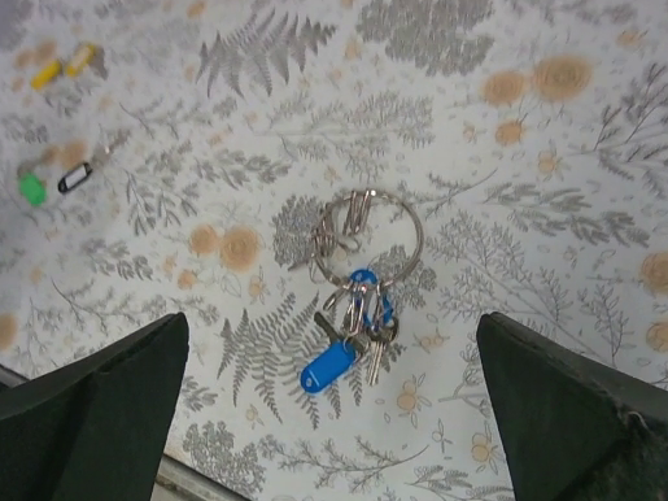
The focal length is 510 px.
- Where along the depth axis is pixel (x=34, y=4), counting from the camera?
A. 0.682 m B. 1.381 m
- A. 0.682 m
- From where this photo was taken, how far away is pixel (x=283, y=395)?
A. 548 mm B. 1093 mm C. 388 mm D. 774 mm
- C. 388 mm
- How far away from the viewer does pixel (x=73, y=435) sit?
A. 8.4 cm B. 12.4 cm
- A. 8.4 cm
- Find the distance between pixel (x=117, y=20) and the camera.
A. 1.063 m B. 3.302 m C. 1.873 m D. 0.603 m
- D. 0.603 m
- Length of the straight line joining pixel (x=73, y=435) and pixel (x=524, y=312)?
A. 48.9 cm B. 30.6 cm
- B. 30.6 cm
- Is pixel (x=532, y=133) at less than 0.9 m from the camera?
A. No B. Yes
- B. Yes
